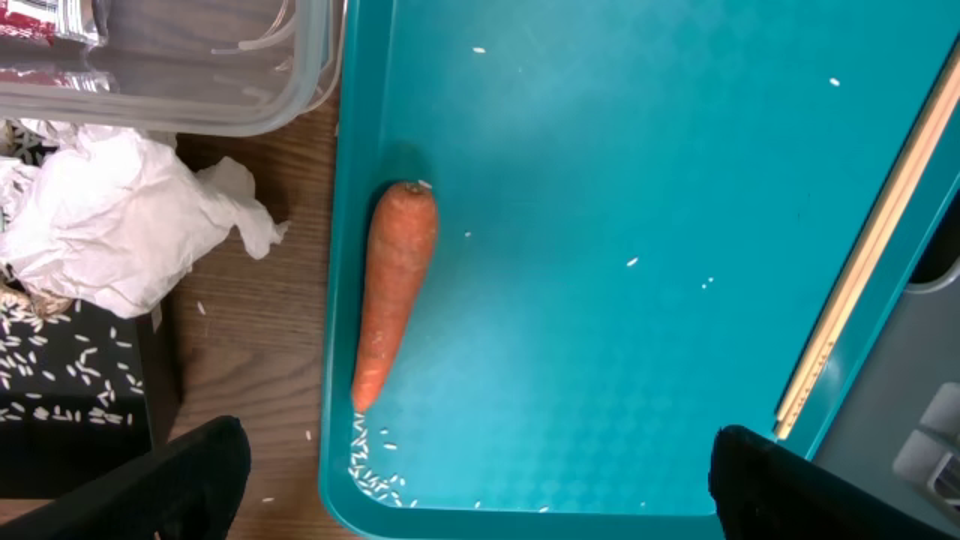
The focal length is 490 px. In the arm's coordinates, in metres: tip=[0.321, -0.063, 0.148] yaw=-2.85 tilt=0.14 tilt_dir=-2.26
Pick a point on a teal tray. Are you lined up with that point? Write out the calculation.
Teal tray: at (651, 141)
Where the gripper would land: (442, 224)
Offset right in the image ≈ 0.099 m
Offset up in the image ≈ 0.038 m
Image right, in the arm's axes = (cos(yaw), sin(yaw)) = (cos(-2.85), sin(-2.85)) = (-0.958, -0.287)
Image up, in the arm's axes = (-sin(yaw), cos(yaw)) = (0.287, -0.958)
Move = offset right * image right + offset up * image up = 0.099 * (-0.958, -0.287) + 0.038 * (0.287, -0.958) = (-0.084, -0.065) m
Target = tip + move = (0.321, -0.063) + (-0.084, -0.065) = (0.237, -0.128) m
Length of the move = sqrt((-0.084)^2 + (-0.065)^2) = 0.106 m
Lined up (within 0.02 m)? 0.106 >= 0.02, so no
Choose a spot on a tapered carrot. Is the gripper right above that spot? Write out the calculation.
Tapered carrot: at (405, 225)
Where the gripper would land: (442, 224)
Offset right in the image ≈ -0.017 m
Offset up in the image ≈ 0.007 m
Image right, in the arm's axes = (cos(yaw), sin(yaw)) = (cos(-2.85), sin(-2.85)) = (-0.958, -0.287)
Image up, in the arm's axes = (-sin(yaw), cos(yaw)) = (0.287, -0.958)
Move = offset right * image right + offset up * image up = -0.017 * (-0.958, -0.287) + 0.007 * (0.287, -0.958) = (0.018, -0.002) m
Target = tip + move = (0.321, -0.063) + (0.018, -0.002) = (0.339, -0.065) m
Length of the move = sqrt(0.018^2 + (-0.002)^2) = 0.018 m
Lined up (within 0.02 m)? 0.018 < 0.02, so yes
